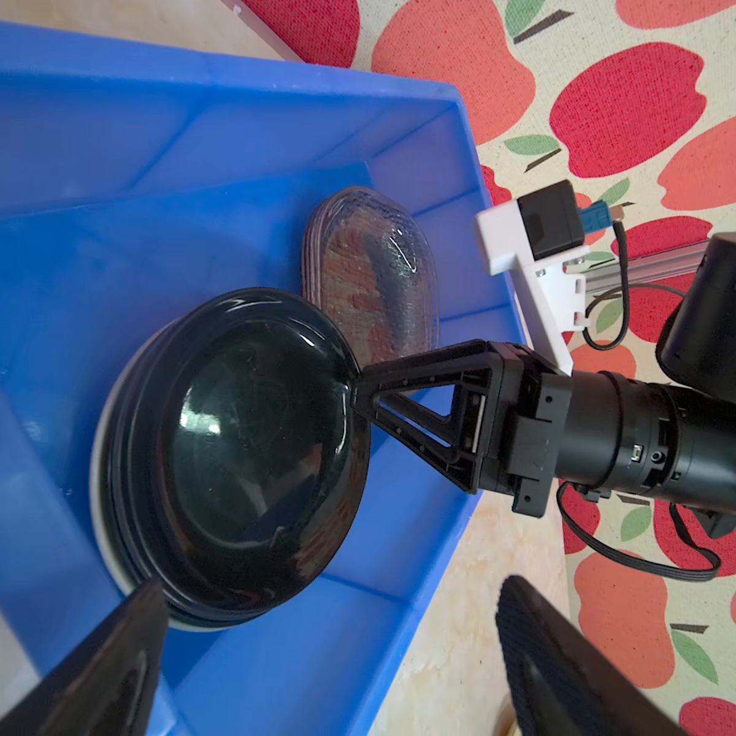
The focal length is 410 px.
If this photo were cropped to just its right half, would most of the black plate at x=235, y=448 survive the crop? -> no
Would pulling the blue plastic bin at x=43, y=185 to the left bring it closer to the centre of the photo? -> no
